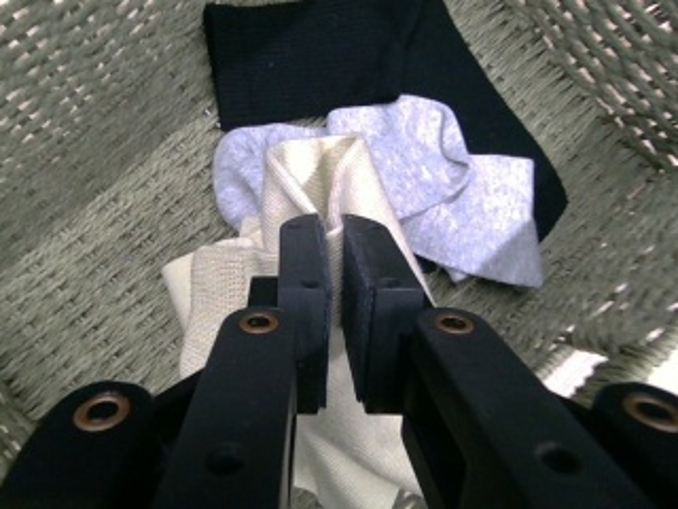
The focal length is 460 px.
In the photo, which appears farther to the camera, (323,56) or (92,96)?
(323,56)

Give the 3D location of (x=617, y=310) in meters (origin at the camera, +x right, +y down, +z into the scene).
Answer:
(0.117, 0.024, 0.204)

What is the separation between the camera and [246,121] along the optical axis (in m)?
0.26

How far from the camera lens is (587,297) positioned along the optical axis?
23.5 centimetres

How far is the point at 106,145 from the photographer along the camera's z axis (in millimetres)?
257

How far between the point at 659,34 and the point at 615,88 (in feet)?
0.13

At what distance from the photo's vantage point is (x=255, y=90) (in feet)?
0.86

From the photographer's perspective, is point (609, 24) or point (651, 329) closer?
point (651, 329)

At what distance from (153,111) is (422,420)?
0.25 m

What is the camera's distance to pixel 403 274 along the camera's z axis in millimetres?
90

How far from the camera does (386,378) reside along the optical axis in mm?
88

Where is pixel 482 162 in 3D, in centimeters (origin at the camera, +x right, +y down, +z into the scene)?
(8.1, -5.3, 27.3)

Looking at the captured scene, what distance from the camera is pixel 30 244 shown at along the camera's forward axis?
24.5 cm

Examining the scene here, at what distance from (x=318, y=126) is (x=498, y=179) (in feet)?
0.35

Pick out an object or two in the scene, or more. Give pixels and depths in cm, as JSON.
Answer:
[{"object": "basket wall", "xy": [9, 160], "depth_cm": 23.2}, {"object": "black cloth", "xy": [316, 49], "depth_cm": 27.2}, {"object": "pale grey sock", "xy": [448, 181], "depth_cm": 25.8}]

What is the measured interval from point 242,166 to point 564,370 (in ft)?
0.59

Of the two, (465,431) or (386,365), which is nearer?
(465,431)

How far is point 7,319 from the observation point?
0.788 ft
